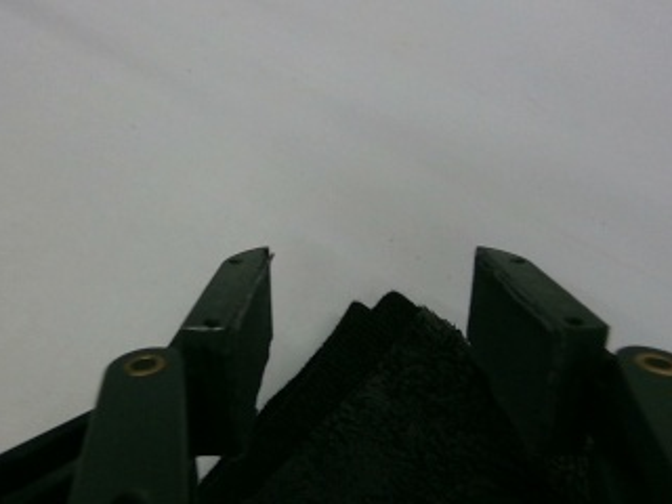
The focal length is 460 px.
How far is the point at (x=631, y=217) from the point at (x=341, y=236)? I need it in inches.
Answer:
Around 3.8 inches, point to point.
If you stretched a string from the point at (x=5, y=55) straight to the point at (x=656, y=334), how long would it be? I need it in inches.
Answer:
Somewhere around 10.2 inches.
Does the point at (x=341, y=236) lie beyond 13 inches of the camera? Answer yes or no.
Answer:
No
How far from the point at (x=143, y=246) is the point at (x=379, y=38)? I need it in inches.
Answer:
I get 5.2 inches.
